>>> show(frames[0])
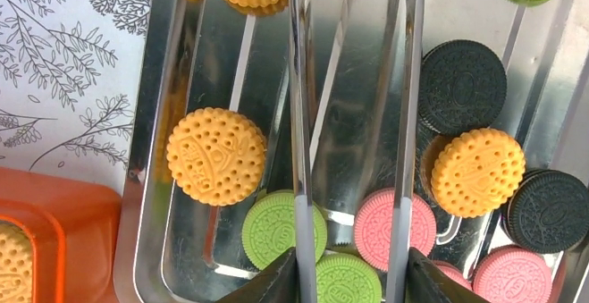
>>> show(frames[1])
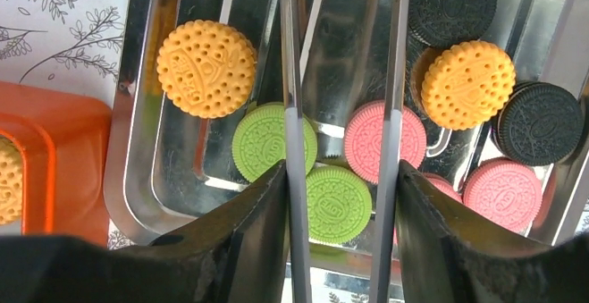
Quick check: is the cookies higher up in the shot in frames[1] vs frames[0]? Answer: Yes.
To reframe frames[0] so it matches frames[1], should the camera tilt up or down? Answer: Down.
